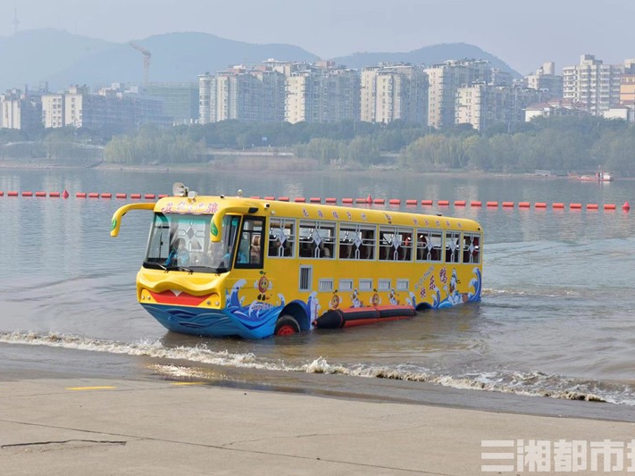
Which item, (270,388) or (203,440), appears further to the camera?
(270,388)

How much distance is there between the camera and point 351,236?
2537 centimetres

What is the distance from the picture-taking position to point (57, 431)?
11.7 meters

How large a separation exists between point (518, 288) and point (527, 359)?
49.9 feet

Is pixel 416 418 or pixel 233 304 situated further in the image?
pixel 233 304

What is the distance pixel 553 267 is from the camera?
4599 centimetres

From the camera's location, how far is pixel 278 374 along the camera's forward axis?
18.9m

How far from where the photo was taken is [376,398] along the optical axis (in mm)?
16258

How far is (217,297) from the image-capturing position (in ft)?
70.7

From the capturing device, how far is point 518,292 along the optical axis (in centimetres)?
3596

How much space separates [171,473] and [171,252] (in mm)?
12297

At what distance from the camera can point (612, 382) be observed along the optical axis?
19357 mm

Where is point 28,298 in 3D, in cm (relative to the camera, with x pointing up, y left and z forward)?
(-161, 766, 3051)

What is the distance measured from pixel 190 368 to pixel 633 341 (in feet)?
34.2

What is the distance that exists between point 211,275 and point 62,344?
128 inches

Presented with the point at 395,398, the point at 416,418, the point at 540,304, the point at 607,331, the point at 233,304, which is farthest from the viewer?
the point at 540,304

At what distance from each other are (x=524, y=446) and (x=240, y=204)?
441 inches

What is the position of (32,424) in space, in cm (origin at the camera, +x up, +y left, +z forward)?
(-195, 298, 1204)

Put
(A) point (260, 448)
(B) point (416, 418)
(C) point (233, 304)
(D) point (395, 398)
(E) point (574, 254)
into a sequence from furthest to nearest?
(E) point (574, 254), (C) point (233, 304), (D) point (395, 398), (B) point (416, 418), (A) point (260, 448)

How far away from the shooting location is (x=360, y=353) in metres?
22.1

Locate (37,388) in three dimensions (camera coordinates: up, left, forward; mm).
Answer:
(-1943, 3632, 14929)

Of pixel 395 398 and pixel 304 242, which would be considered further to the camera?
pixel 304 242

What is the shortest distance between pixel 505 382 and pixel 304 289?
19.8 ft
